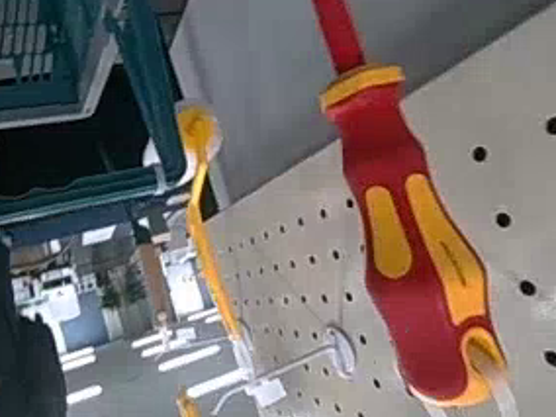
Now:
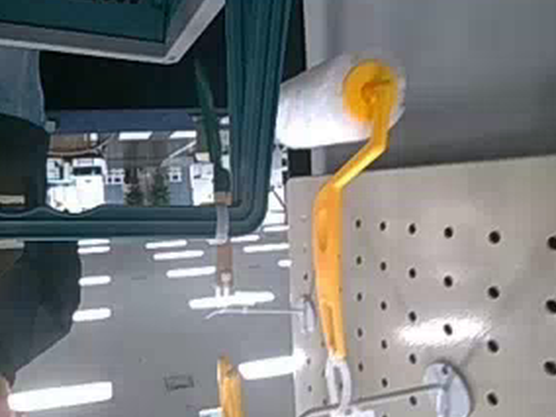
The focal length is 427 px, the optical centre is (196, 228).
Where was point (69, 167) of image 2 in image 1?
[38, 283]
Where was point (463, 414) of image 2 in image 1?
[352, 362]
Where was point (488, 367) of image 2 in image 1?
[352, 314]
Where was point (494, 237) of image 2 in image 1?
[323, 214]
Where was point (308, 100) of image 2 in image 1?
hidden
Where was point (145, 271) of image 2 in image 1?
[135, 371]
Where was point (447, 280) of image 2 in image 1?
[312, 260]
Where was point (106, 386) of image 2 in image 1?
out of view
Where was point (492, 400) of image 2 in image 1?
[363, 340]
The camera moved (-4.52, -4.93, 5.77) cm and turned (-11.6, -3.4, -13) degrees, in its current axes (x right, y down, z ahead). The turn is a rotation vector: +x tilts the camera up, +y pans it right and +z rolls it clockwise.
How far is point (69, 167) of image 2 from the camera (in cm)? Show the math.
In image 1: (38, 283)
Lens distortion: small
Without the rotation = (38, 283) rotated by (11.6, 3.4, 13) degrees = (67, 163)
Parallax in y = 163 − 167 = -4 px, too small to triangulate
Depth by eye ≈ 694.2 cm
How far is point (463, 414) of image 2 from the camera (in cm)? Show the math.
In image 1: (352, 362)
Lens distortion: small
Without the rotation = (352, 362) rotated by (11.6, 3.4, 13) degrees = (349, 307)
Parallax in x = 349 − 463 = -114 px
Pixels from centre = 349 − 196 = 153 px
Depth = (focal length × move right − pixels from centre × move ahead) ÷ parallax = (427 × (-4.52) − 153 × 5.77) ÷ (-114) = (-1930.04 − 882.81) ÷ (-114) = -2812.85 ÷ (-114) = 24.7 cm
